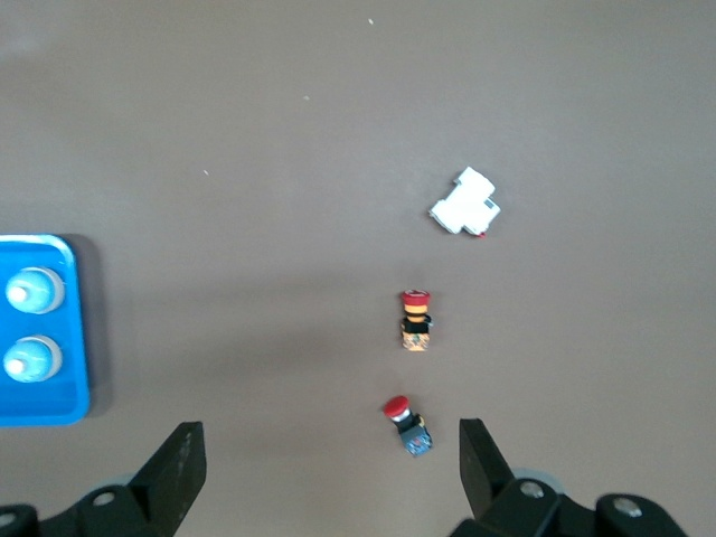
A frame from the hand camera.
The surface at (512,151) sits 0.574 m from the camera.
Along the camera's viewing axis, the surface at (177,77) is 0.569 m out.
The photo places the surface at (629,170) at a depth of 0.575 m.
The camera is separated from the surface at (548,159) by 0.575 m.
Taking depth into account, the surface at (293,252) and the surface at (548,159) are 0.365 m apart.
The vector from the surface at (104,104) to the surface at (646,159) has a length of 0.727 m.
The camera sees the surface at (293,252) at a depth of 0.593 m.
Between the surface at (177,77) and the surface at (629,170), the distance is 0.615 m.
